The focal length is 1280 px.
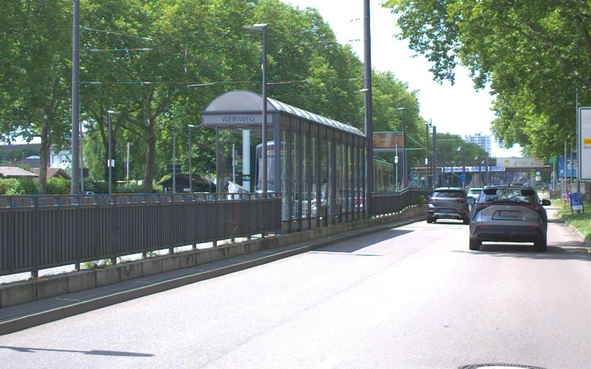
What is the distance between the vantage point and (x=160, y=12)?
78.2 m

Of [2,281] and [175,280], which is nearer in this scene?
[2,281]

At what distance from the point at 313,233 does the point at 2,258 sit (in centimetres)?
1808

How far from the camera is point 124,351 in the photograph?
1146 centimetres

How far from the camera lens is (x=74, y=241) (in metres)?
15.6

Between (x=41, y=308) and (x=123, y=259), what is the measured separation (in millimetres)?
3402

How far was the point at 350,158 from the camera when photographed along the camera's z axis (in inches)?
1512

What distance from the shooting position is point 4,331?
1196 centimetres

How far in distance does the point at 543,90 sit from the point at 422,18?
8.80 meters

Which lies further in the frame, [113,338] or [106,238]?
[106,238]

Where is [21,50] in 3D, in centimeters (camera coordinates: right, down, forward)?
(-1352, -661, 6315)

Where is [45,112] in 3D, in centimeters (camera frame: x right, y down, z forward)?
(-1507, -431, 7682)

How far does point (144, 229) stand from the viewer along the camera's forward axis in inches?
723

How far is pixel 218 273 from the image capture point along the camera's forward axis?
20117 millimetres

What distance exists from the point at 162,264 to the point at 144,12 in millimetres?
60162

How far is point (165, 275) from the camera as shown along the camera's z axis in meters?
18.8

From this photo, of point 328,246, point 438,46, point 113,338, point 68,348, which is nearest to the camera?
point 68,348

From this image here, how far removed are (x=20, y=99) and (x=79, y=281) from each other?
210 ft

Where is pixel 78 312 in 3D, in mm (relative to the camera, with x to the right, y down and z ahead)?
(-2352, 1376, 13847)

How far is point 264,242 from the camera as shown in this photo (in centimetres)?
2561

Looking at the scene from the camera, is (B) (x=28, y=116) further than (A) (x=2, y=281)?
Yes

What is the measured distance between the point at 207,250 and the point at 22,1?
47.9 m

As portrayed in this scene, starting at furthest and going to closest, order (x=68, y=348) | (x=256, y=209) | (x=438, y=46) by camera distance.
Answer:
1. (x=438, y=46)
2. (x=256, y=209)
3. (x=68, y=348)
